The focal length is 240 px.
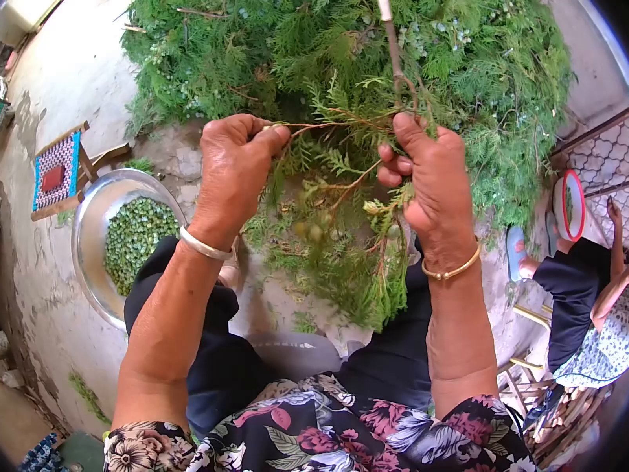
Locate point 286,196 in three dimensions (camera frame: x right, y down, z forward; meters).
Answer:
(-0.079, -0.110, 0.669)

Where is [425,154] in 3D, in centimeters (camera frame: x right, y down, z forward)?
(8.5, -6.0, 16.2)

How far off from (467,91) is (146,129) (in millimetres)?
955

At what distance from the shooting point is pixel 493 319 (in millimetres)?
758

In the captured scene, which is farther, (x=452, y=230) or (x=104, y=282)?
(x=104, y=282)

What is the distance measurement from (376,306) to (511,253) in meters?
0.818

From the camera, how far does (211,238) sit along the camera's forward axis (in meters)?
0.183

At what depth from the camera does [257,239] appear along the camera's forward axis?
66.6 cm

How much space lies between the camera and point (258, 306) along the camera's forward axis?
2.227 feet

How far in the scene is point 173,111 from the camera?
0.621 m

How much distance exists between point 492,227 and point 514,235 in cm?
11.0

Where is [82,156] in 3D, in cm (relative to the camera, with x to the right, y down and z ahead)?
(-70.5, -23.9, 45.0)

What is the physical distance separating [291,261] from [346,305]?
1.212 feet

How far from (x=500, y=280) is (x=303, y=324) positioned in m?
0.783

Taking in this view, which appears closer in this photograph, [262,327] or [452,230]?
[452,230]

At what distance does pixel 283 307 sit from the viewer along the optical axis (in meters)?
0.682

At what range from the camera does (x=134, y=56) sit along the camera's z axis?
1.531 feet

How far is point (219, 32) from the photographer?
38.3 centimetres

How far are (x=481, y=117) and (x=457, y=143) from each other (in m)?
0.405

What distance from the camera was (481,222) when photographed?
0.741 m
